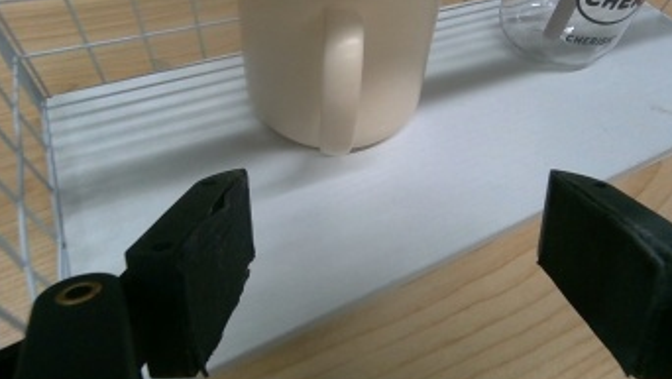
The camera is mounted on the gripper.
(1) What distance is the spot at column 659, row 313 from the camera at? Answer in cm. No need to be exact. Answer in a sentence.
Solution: The range from the camera to the spot at column 659, row 313 is 7 centimetres.
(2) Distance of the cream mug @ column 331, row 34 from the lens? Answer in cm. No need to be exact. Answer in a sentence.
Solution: The distance from the camera to the cream mug @ column 331, row 34 is 12 centimetres.
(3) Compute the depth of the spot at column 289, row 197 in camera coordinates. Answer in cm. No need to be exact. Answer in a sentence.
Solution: Measured from the camera, the spot at column 289, row 197 is 18 centimetres away.
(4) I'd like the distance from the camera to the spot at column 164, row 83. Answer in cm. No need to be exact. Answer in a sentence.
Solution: The camera sees the spot at column 164, row 83 at a depth of 22 centimetres.
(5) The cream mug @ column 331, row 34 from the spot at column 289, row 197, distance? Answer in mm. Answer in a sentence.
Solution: As the crow flies, the cream mug @ column 331, row 34 to the spot at column 289, row 197 is 79 millimetres.
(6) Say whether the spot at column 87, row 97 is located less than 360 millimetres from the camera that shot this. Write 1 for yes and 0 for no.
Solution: 1
